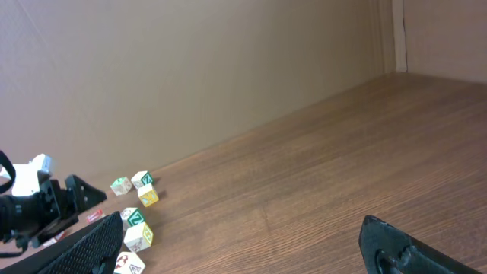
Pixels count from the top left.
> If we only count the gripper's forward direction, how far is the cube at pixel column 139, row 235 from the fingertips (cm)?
Close to 20.3 centimeters.
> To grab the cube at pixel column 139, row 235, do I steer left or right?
Left.
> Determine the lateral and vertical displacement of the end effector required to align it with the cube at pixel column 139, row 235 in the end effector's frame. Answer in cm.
It's 15.5 centimeters left and 21.9 centimeters down in the gripper's frame.
